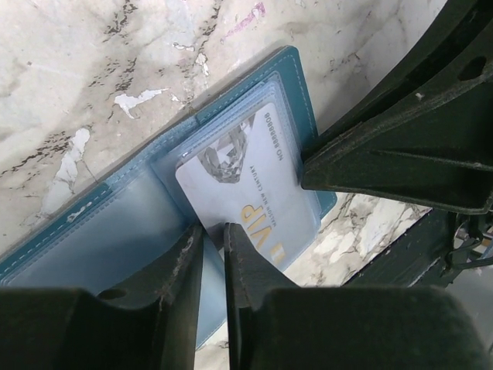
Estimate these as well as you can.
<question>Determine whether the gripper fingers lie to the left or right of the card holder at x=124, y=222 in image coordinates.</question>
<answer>Right.</answer>
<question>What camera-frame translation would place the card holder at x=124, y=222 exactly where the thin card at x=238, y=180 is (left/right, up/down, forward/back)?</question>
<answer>Right by 45 mm; up by 17 mm; forward by 14 mm.</answer>
